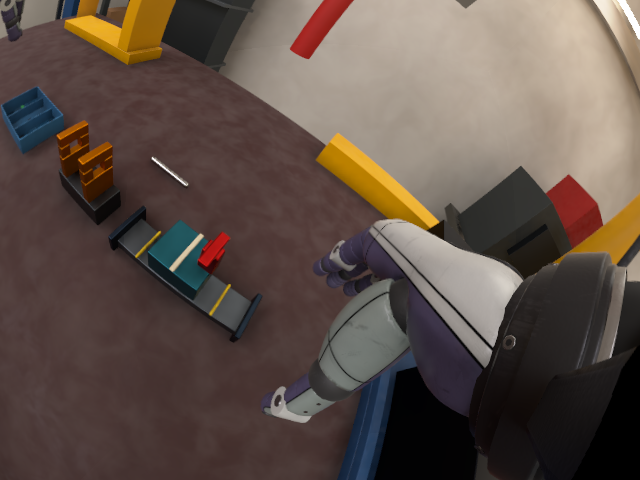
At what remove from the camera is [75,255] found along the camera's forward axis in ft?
0.688

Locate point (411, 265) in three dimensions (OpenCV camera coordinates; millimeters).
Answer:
(31, 9, 81)

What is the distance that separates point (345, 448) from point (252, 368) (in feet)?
0.613

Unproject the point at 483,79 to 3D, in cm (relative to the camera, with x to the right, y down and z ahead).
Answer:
(115.3, -113.2, 123.3)

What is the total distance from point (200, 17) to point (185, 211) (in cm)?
176.3

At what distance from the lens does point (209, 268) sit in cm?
23.6

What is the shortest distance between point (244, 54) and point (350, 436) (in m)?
2.326

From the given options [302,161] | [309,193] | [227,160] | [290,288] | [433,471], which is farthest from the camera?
[302,161]

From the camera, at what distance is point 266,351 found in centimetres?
30.6

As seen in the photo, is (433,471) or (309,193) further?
(309,193)

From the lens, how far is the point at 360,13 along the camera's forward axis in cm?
120.1

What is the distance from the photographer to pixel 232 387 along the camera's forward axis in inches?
10.00

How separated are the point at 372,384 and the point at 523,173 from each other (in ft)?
5.540

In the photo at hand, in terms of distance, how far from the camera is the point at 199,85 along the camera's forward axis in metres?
0.548

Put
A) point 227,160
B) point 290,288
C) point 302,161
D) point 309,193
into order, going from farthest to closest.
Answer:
point 302,161
point 309,193
point 227,160
point 290,288

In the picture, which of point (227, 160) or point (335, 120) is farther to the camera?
point (335, 120)

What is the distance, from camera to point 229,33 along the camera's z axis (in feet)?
4.144

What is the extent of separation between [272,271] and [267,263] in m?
0.015

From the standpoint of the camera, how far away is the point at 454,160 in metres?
1.703

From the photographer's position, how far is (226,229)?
0.375 meters

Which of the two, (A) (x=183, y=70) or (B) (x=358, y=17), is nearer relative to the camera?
(A) (x=183, y=70)

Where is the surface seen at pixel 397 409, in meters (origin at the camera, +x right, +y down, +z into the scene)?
(0.121, 0.265, 0.314)

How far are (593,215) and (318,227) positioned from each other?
1709 millimetres
